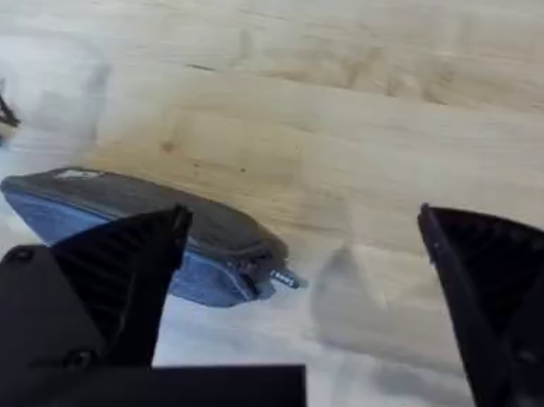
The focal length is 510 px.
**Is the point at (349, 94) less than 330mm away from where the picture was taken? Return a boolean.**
false

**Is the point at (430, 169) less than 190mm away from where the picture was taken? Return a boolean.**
false

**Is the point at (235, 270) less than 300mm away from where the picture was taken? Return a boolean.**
false

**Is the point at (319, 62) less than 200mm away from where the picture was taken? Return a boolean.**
false

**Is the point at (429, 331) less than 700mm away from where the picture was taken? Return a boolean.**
true

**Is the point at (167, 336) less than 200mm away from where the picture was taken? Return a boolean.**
false

